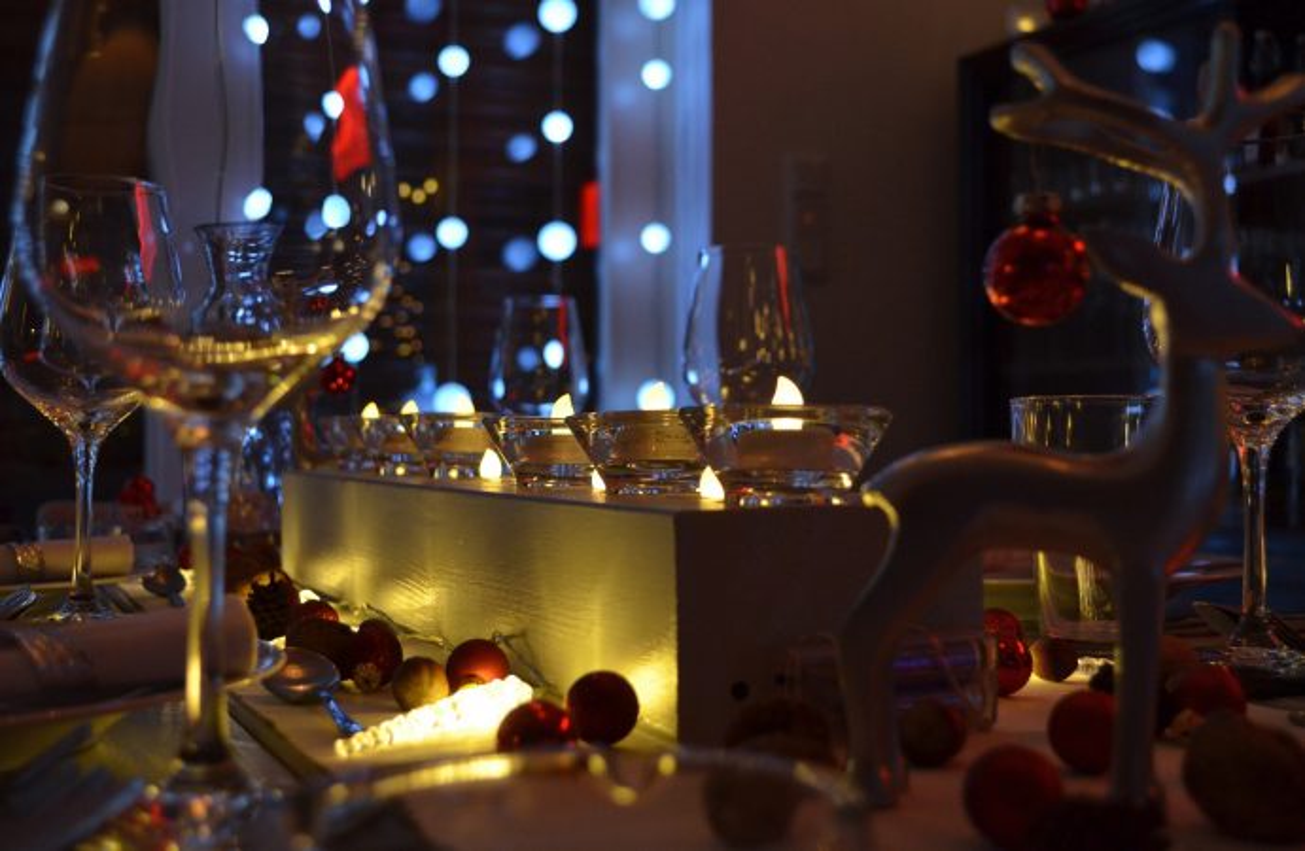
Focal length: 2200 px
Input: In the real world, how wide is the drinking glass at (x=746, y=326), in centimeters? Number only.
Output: 9.0
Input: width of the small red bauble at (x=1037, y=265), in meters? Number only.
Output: 0.033
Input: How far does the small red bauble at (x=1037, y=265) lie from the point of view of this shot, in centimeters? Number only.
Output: 68.4
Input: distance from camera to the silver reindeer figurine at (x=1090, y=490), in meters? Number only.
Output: 0.609
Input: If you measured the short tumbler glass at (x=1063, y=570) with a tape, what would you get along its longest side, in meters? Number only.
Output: 0.102
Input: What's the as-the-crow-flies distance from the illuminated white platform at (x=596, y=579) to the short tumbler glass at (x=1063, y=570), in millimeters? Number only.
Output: 198
